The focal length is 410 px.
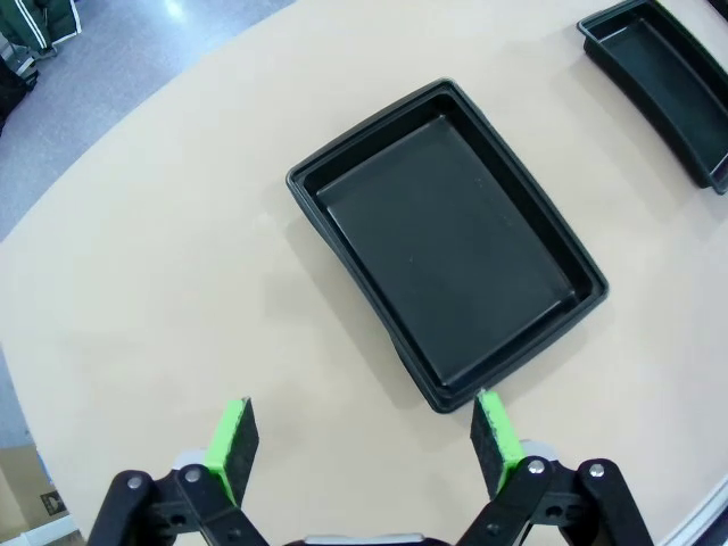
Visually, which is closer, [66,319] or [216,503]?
[216,503]

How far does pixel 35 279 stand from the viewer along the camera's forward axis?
1.032 feet

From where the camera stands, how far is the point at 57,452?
0.285m

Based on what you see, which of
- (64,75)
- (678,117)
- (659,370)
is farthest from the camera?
(64,75)

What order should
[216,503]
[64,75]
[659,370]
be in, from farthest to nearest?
[64,75], [659,370], [216,503]

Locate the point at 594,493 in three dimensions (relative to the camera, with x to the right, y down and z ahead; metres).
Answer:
(0.057, 0.053, 0.080)

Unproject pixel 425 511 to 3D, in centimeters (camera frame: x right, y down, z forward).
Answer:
(4.3, 16.2, 25.2)

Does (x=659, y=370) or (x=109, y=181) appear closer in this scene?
(x=659, y=370)

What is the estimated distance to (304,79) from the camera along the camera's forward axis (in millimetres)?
314

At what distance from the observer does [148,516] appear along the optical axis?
0.085 meters

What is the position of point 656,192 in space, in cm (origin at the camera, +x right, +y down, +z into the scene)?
(23.8, -7.0, 26.9)

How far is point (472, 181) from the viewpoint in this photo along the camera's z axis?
283 millimetres

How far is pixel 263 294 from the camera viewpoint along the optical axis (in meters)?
0.288

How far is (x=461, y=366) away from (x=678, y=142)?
10.21 inches

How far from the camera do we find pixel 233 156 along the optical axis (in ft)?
1.012

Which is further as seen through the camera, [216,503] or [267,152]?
[267,152]

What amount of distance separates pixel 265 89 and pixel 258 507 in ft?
1.097

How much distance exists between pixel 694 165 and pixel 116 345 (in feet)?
1.647

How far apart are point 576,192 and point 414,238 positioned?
0.130 metres

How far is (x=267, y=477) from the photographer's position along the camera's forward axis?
267 millimetres

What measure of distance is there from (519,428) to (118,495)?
24.7 cm

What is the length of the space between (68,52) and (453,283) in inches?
92.90

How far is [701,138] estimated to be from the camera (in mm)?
268
